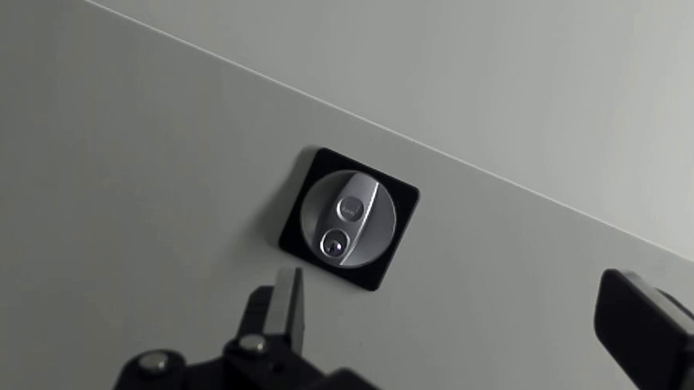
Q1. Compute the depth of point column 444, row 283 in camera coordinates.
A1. 42.7 centimeters.

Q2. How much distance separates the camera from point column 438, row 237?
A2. 43.2 centimeters.

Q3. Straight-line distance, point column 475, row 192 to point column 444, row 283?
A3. 7.8 centimeters.

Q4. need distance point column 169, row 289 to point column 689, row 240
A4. 42.7 centimeters.

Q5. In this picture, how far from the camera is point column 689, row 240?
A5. 43.6 centimeters.

